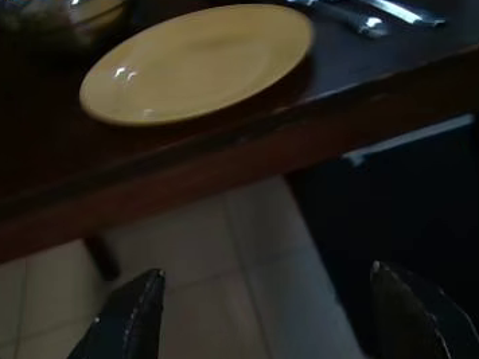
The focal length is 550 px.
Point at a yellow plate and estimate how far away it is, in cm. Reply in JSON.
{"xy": [197, 62], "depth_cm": 49.3}
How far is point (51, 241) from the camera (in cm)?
46.2
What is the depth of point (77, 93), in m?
0.527
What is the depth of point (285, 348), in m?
1.061
